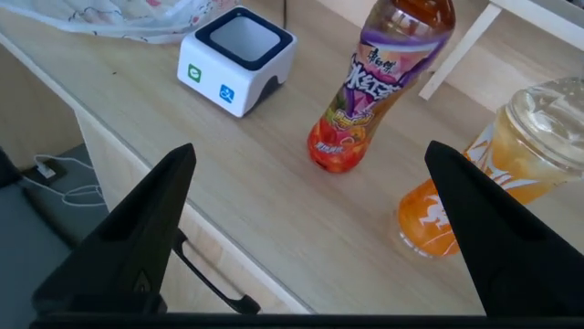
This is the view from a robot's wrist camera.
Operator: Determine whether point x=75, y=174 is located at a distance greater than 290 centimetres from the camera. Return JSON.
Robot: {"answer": false}
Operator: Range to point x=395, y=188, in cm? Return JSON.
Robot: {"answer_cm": 35.7}
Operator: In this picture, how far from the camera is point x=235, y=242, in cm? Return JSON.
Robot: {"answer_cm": 27.0}
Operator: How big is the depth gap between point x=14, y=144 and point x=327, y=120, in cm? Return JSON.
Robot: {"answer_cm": 81.3}
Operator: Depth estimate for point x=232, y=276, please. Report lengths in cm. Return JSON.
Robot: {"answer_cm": 29.3}
